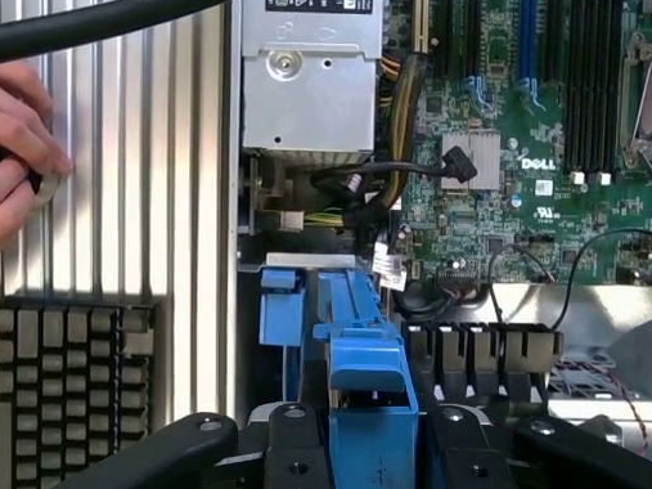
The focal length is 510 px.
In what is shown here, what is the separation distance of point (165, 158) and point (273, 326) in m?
0.21

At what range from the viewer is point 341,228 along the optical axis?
0.33m

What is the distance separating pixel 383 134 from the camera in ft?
1.17

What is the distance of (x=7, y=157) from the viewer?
35.9cm

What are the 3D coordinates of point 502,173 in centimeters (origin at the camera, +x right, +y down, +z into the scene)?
(13.7, -5.5, 39.1)

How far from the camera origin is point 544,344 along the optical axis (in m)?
0.32

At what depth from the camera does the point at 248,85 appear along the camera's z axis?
0.780 feet

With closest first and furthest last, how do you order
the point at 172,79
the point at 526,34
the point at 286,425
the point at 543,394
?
1. the point at 286,425
2. the point at 543,394
3. the point at 526,34
4. the point at 172,79

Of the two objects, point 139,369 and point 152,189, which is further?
point 152,189

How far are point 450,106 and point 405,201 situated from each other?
81mm

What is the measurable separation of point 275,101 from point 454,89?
19.8 centimetres

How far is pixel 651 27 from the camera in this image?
0.38 m

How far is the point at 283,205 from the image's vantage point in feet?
1.22

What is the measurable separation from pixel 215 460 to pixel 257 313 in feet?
0.59

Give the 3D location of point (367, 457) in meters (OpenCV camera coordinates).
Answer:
(0.009, 0.048, 0.114)

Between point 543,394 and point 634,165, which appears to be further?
point 634,165

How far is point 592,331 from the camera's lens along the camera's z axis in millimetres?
416

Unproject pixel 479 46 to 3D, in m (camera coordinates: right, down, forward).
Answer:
(0.115, -0.148, 0.375)

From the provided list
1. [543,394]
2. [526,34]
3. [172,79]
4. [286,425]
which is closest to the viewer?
[286,425]

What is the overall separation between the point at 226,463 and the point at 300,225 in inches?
8.58

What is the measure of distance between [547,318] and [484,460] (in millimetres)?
355

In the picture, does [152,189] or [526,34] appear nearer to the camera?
[526,34]

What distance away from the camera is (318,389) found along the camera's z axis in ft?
0.42
